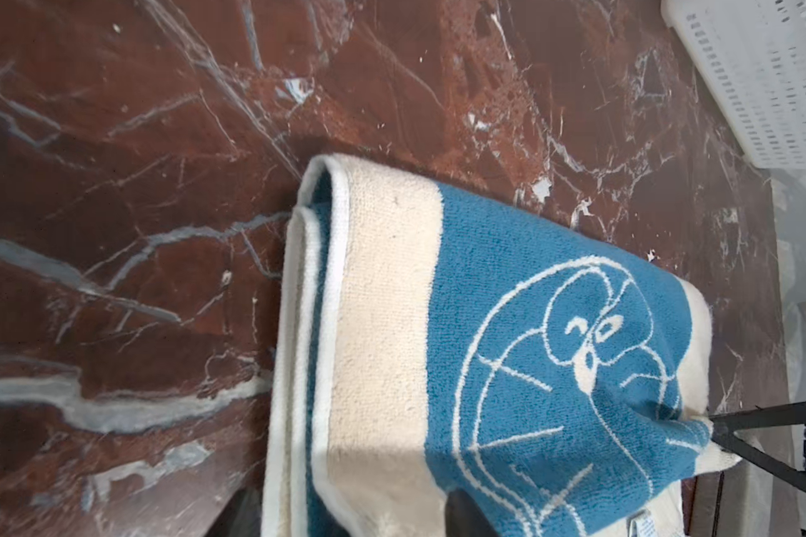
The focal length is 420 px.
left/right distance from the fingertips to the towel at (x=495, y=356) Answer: 7 cm to the right to line up with the towel at (x=495, y=356).
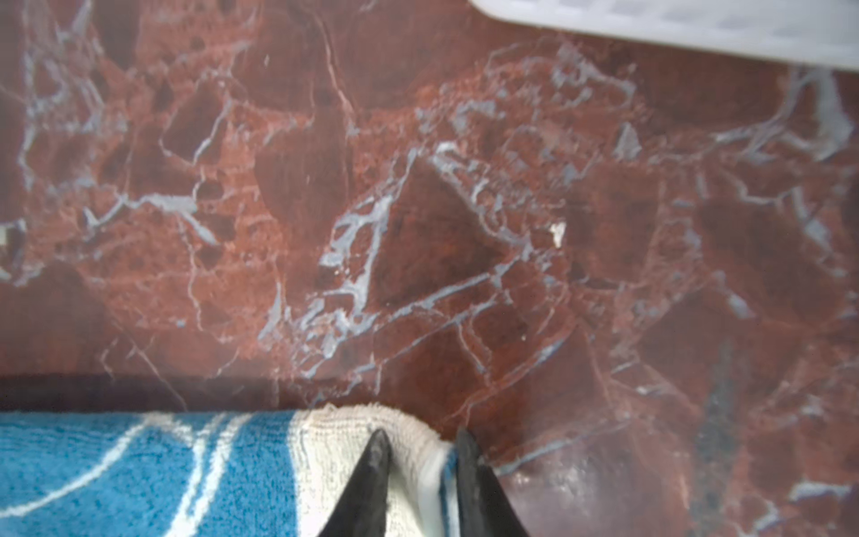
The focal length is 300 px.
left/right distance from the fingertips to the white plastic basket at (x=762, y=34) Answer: 9 cm to the right to line up with the white plastic basket at (x=762, y=34).
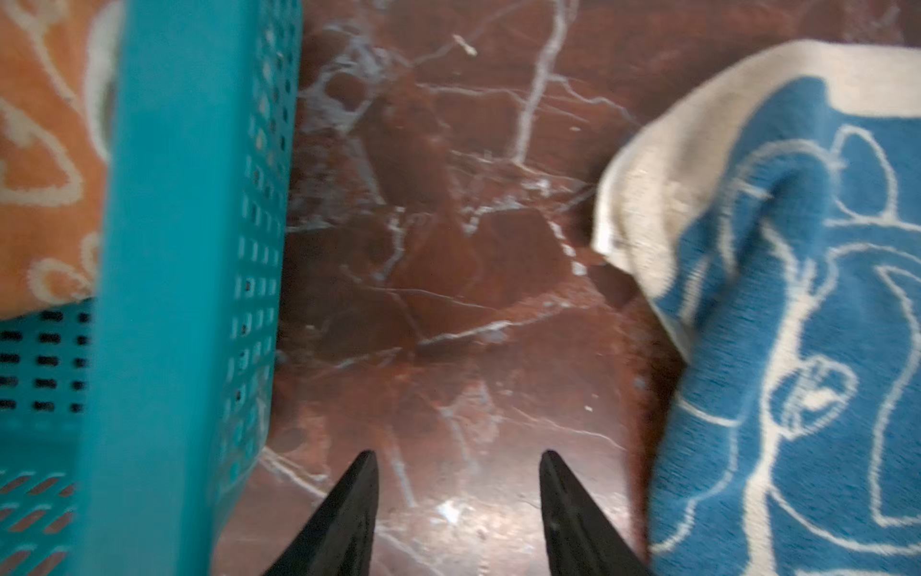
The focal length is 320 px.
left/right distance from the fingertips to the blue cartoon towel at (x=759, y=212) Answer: 11 cm to the right to line up with the blue cartoon towel at (x=759, y=212).
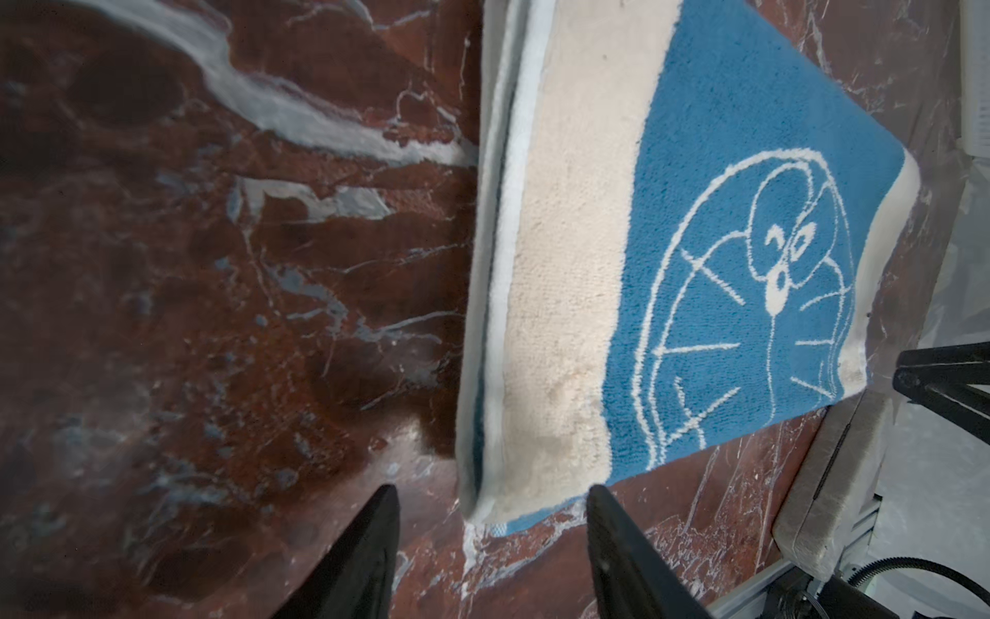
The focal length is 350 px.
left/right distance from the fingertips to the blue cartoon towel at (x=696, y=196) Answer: 8 cm to the right to line up with the blue cartoon towel at (x=696, y=196).
